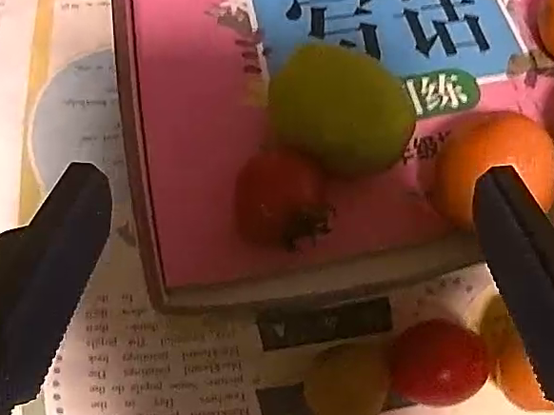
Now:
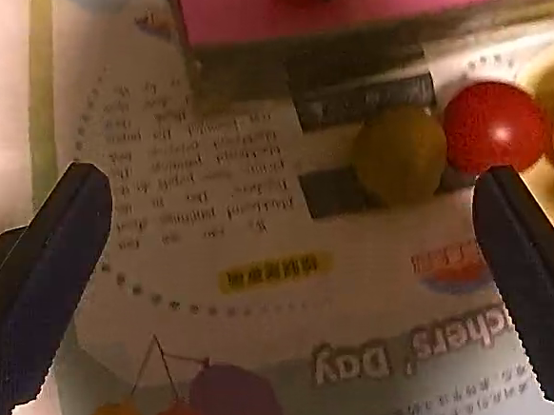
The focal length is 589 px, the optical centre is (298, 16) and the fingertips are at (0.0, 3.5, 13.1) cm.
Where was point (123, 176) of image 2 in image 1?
[100, 376]
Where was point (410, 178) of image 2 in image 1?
[354, 405]
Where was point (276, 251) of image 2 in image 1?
out of view
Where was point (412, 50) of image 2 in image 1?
[371, 284]
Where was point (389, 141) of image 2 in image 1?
[338, 373]
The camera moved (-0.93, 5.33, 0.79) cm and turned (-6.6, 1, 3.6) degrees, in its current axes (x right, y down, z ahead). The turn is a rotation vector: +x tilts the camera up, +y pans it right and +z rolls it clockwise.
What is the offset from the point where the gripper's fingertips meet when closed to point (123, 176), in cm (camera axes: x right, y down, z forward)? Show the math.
Same point in image 1: (100, 376)
Lens distortion: too large to triangulate
Depth by eye ≈ 15.5 cm
Right of the camera ≈ -4.9 cm
Down from the camera ≈ 4.5 cm
From the fingertips = (right, down, depth) − fingertips = (-4.9, 4.5, 15.5) − (0.0, 3.5, 13.1) = (-4.9, 1.0, 2.4) cm
Is that point where the fingertips would close? no
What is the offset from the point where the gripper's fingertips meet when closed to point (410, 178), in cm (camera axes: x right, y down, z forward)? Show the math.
Same point in image 1: (354, 405)
Lens distortion: too large to triangulate
Depth by eye ≈ 14.7 cm
Right of the camera ≈ 2.9 cm
Down from the camera ≈ 4.2 cm
From the fingertips = (right, down, depth) − fingertips = (2.9, 4.2, 14.7) − (0.0, 3.5, 13.1) = (2.9, 0.7, 1.6) cm
Is that point where the fingertips would close? maybe
